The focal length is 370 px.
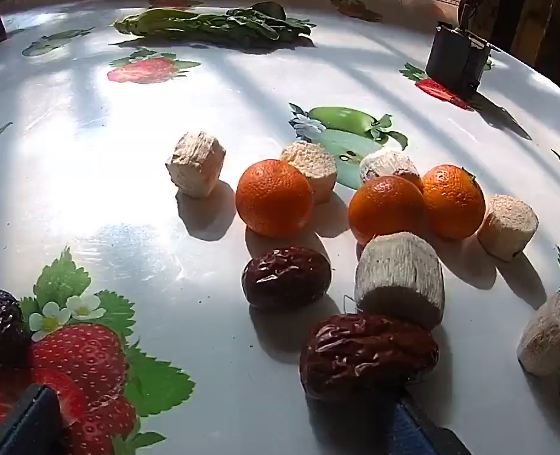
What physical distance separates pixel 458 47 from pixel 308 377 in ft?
1.104

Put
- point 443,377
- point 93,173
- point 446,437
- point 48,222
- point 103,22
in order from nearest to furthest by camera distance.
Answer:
point 446,437 < point 443,377 < point 48,222 < point 93,173 < point 103,22

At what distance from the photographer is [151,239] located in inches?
5.71

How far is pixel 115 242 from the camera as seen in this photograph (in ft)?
0.464

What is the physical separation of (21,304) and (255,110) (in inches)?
6.81

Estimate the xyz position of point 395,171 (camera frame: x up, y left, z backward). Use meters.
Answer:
(0.025, -0.051, -0.158)

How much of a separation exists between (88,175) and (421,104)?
252 mm

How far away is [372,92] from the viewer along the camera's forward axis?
27.7 cm

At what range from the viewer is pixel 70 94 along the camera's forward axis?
0.234 meters

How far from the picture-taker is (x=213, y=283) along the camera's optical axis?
0.135m

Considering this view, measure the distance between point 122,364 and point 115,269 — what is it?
1.59 inches

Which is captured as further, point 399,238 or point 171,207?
point 171,207

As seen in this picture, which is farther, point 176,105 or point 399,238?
point 176,105

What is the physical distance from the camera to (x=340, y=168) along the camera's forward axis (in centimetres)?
19.5

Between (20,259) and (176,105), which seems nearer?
(20,259)

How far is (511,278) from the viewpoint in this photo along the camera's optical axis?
0.522 ft

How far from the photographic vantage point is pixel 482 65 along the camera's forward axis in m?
0.304

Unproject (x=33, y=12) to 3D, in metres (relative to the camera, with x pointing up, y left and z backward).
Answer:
(0.368, 0.368, -0.430)

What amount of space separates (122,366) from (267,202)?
0.078 metres

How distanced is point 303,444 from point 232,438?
2.2cm

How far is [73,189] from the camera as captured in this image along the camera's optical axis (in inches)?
6.35

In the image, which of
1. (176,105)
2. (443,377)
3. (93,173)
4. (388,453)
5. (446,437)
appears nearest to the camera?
(446,437)

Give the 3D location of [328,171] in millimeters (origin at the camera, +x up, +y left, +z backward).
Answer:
(25, -22, -165)
